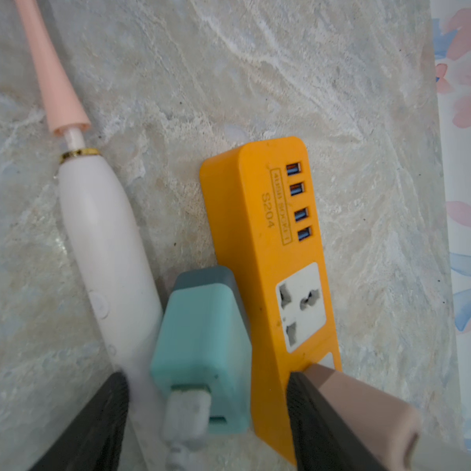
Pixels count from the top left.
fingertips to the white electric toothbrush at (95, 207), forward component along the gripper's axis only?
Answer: approximately 21 millimetres
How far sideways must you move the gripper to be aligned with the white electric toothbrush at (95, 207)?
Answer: left 40 millimetres
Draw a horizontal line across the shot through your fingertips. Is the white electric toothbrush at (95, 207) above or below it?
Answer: above
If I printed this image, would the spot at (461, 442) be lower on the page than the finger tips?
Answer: yes
